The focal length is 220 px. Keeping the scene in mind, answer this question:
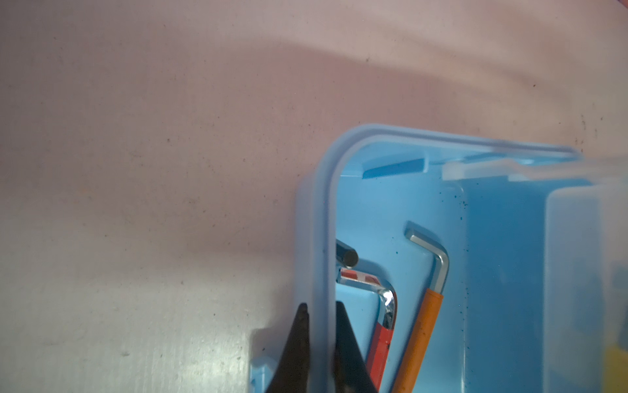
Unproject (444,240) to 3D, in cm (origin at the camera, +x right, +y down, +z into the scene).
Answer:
(9.8, 3.4, 16.8)

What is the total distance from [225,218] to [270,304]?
56 millimetres

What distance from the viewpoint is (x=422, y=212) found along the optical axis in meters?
0.161

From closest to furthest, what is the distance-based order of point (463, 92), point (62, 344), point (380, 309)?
point (62, 344)
point (380, 309)
point (463, 92)

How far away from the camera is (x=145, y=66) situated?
112mm

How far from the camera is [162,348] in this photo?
0.116 meters

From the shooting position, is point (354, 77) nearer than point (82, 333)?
No

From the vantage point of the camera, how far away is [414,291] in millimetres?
161

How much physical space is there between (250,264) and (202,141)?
0.070 meters

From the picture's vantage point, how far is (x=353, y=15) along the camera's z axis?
0.490 feet

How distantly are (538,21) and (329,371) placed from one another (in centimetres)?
33.3

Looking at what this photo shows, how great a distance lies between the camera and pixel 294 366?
64 millimetres

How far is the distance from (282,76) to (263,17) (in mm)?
33

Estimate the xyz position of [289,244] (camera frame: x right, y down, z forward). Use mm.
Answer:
(-17, 30, 137)

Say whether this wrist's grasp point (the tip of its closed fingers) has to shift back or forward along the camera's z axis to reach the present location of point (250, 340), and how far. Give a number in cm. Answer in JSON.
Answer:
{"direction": "forward", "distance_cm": 3.7}

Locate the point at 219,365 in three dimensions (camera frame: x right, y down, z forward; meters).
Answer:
(-0.055, 0.092, 0.125)

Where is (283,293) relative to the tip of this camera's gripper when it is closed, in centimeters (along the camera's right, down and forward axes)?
(-2.0, 0.7, 4.2)

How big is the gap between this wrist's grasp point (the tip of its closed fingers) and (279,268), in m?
0.047

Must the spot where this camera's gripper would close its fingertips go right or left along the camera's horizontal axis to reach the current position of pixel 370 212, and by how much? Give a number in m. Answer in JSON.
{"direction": "right", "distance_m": 0.037}

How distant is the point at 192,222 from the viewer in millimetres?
119

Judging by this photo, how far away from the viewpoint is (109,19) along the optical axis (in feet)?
0.353

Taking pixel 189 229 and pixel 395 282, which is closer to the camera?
pixel 189 229

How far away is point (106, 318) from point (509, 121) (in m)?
0.318

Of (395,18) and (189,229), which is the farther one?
(395,18)

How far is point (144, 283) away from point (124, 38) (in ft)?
0.380

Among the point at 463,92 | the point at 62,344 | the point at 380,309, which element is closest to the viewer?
the point at 62,344

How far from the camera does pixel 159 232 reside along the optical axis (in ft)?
0.376
